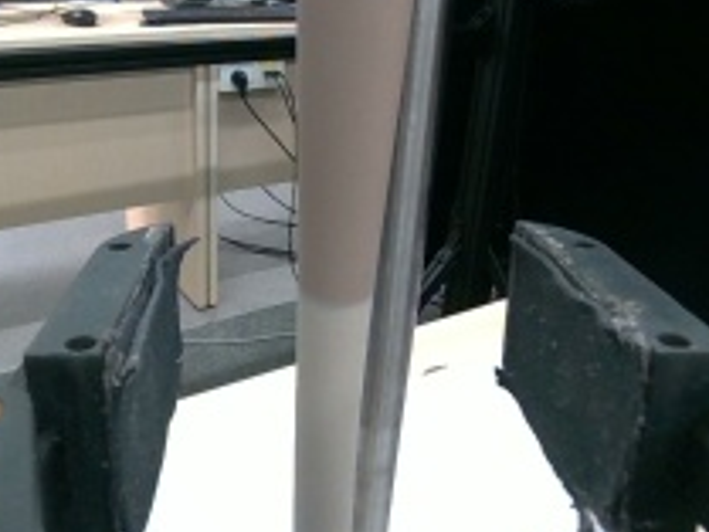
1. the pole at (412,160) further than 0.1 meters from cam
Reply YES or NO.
YES
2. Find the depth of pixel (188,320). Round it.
1.95 meters
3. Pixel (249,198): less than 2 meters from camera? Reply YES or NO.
NO
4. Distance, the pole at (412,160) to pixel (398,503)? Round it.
0.34 meters
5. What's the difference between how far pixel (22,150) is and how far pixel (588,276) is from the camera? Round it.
1.45 meters
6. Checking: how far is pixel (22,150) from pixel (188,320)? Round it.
0.63 meters
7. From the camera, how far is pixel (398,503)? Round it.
0.47 meters
